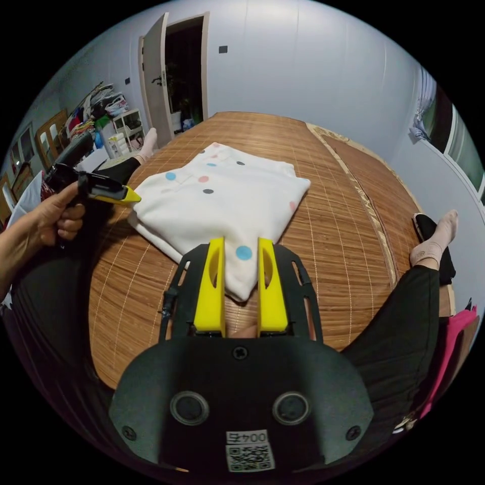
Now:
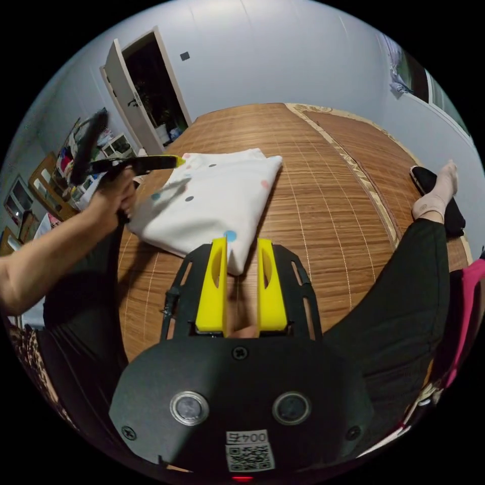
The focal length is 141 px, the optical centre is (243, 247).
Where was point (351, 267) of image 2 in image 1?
[355, 306]
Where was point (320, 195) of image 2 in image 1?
[334, 225]
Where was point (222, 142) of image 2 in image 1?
[239, 143]
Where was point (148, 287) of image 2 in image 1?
[126, 290]
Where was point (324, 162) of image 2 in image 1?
[339, 191]
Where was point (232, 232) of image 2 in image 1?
[247, 248]
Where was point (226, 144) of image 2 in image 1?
[242, 146]
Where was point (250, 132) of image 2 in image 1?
[269, 141]
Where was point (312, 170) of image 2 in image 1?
[328, 197]
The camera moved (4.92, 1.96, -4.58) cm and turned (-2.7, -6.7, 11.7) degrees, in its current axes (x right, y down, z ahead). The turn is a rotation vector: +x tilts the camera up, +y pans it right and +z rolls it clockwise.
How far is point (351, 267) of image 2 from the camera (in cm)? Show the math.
Same point in image 1: (355, 306)
Lens distortion: too large to triangulate
Depth: about 24.0 cm
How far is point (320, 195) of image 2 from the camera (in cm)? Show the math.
Same point in image 1: (334, 225)
Lens distortion: too large to triangulate
Depth: about 33.6 cm
